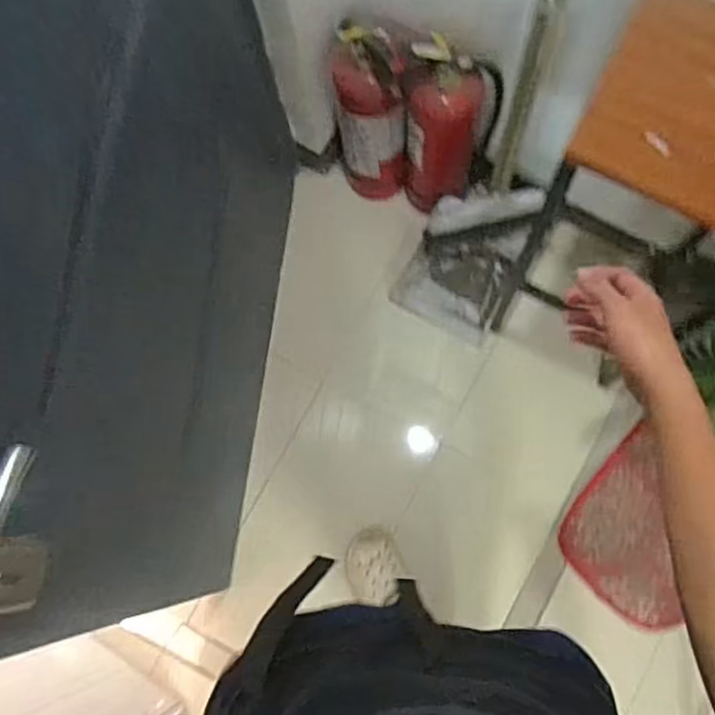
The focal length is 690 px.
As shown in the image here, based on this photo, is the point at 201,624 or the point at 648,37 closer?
the point at 648,37

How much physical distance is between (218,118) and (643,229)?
2.948ft

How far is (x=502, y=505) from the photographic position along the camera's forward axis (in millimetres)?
1453

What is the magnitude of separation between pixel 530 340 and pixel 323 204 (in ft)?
1.83

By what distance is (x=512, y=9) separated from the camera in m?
1.13

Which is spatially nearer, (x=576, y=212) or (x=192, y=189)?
(x=192, y=189)

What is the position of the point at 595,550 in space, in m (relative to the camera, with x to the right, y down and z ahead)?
(0.492, 0.400, 1.349)

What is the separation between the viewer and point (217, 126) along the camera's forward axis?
43.30 inches

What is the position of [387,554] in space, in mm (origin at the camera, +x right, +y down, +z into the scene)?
(65, 409, 1374)

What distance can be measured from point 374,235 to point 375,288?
118 millimetres

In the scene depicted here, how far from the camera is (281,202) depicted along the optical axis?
1.57 metres

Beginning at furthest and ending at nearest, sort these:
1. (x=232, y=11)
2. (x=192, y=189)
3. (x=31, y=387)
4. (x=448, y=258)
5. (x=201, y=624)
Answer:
(x=448, y=258) → (x=201, y=624) → (x=232, y=11) → (x=192, y=189) → (x=31, y=387)

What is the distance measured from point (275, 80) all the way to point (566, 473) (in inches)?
38.01

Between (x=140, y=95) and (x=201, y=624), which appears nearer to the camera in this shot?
(x=140, y=95)

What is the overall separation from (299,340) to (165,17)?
79.2cm

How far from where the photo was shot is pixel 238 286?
4.228 feet

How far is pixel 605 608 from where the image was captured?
1.27 m

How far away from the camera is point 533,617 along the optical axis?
1337 mm

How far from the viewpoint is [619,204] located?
147.0 centimetres

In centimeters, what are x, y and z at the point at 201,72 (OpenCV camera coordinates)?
(-21.0, -38.6, 101.2)

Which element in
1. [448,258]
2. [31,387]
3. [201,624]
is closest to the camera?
[31,387]

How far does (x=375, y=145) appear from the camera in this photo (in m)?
1.45

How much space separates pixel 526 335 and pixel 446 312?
7.55 inches
